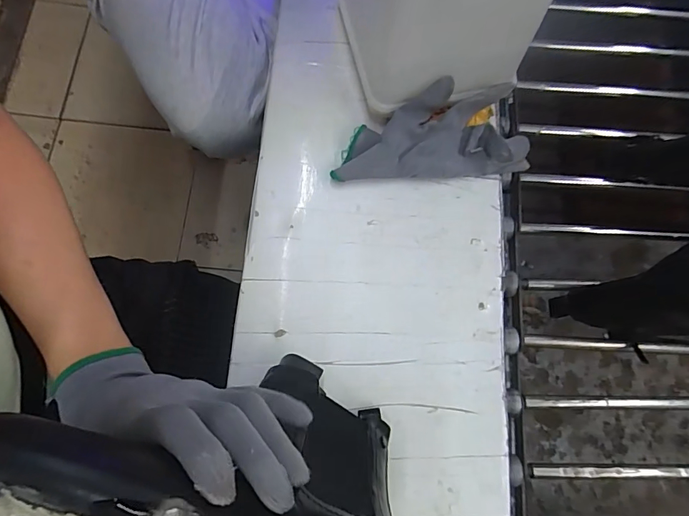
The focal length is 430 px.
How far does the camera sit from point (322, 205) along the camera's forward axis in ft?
1.286

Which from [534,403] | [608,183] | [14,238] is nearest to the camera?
[14,238]

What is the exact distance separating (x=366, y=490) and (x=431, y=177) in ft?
0.874

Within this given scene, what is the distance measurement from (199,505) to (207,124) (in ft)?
1.491

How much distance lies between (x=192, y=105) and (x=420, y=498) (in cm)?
48.0

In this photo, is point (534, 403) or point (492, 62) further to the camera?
point (534, 403)

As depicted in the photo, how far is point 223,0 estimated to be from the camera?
21.30 inches

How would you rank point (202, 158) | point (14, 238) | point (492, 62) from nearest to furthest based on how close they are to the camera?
point (14, 238)
point (492, 62)
point (202, 158)

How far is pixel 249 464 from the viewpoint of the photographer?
19.4 cm

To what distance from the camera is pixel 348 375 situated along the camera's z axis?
0.354m

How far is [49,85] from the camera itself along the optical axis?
4.917 ft

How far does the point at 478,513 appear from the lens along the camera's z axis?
333 mm

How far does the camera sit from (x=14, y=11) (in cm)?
142.4

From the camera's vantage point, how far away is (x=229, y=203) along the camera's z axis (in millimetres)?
1192

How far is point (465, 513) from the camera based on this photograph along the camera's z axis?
1.090 feet

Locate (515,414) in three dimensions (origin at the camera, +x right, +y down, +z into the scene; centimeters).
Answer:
(15.5, 14.2, 38.6)

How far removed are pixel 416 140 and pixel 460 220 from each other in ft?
0.274

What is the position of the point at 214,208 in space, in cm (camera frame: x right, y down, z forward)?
(-36.4, -13.8, 119.8)

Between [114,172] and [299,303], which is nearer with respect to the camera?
[299,303]

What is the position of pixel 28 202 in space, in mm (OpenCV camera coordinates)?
(-208, -36, 281)

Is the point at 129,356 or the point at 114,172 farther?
the point at 114,172

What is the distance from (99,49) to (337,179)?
4.197 ft

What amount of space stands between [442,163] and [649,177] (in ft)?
0.788
